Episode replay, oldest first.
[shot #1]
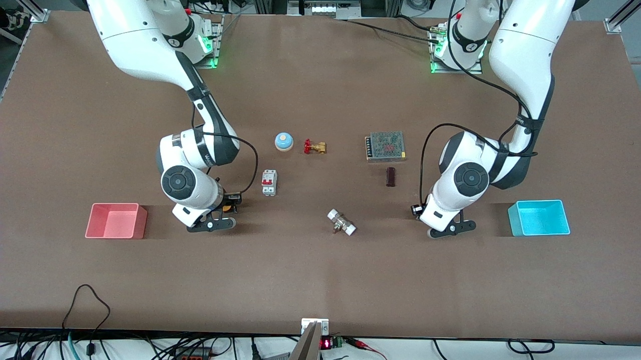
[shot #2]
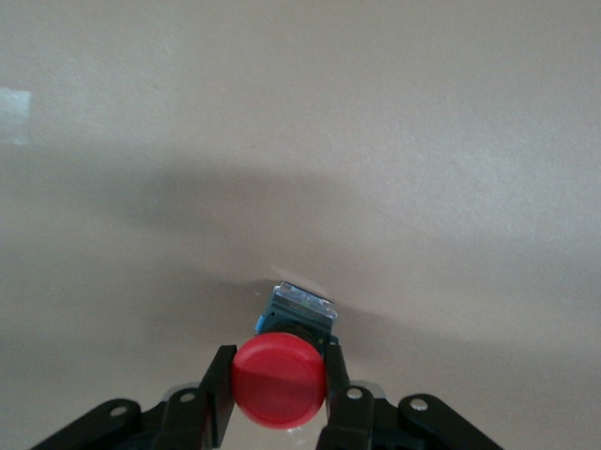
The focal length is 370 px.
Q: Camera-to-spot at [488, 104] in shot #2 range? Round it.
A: 19 centimetres
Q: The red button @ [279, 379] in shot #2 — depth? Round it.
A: 15 centimetres
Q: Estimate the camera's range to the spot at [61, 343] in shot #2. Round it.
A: 23 centimetres
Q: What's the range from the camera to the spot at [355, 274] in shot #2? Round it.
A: 21 centimetres
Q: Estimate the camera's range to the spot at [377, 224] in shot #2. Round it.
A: 20 centimetres
